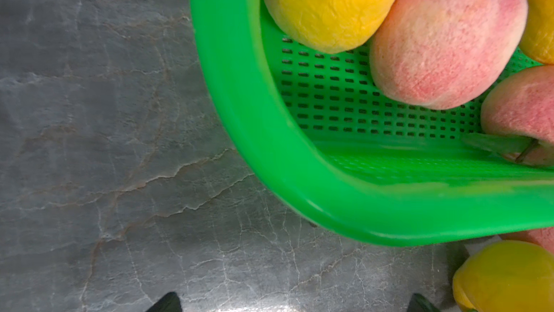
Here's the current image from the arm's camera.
If the image is rotated 180 degrees, which side of the small brown stem at (532,146) does the pink-red toy peach at (446,38) end up on: right or left?
right

Suppose a check flags an error unless the small brown stem at (532,146) sits right of the gripper from the camera's view. Would the check pass?
yes

Does the pink-red toy peach at (446,38) fail to be farther from the camera than the small brown stem at (532,146)?
yes

Is the claim 'the pink-red toy peach at (446,38) is not on the left side of the photo' correct?
yes

